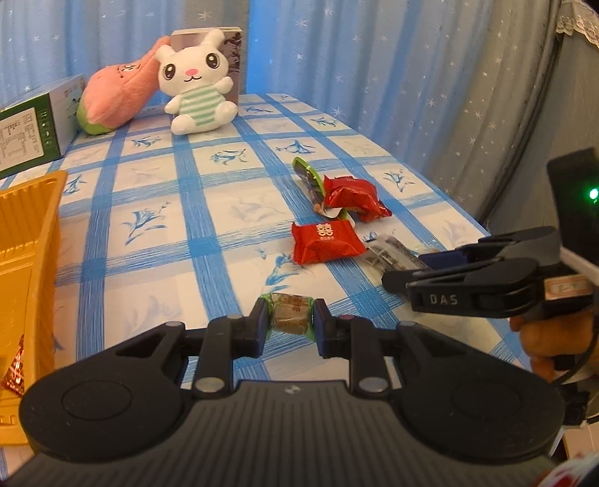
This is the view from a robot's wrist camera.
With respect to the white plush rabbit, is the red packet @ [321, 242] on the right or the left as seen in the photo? right
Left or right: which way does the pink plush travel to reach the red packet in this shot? right
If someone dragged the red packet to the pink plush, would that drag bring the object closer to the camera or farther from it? farther
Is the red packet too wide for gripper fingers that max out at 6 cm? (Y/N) N
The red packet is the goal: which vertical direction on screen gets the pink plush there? down
